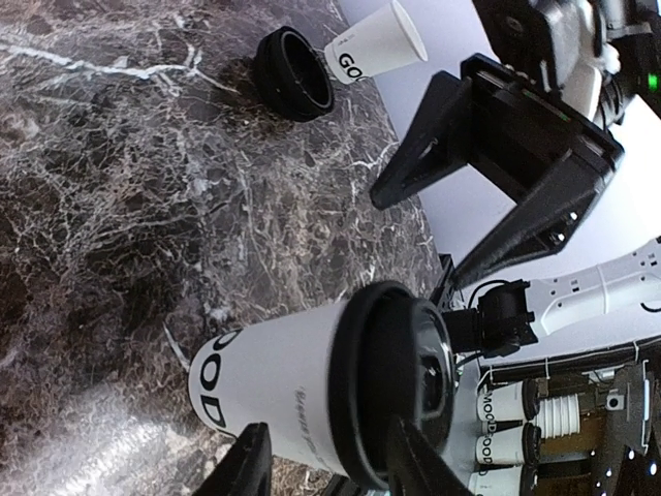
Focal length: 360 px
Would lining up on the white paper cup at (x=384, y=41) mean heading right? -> yes
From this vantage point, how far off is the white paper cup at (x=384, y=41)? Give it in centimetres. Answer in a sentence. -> The depth is 35.7 centimeters.
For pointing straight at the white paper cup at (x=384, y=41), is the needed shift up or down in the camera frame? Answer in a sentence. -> Head up to aim at the white paper cup at (x=384, y=41).
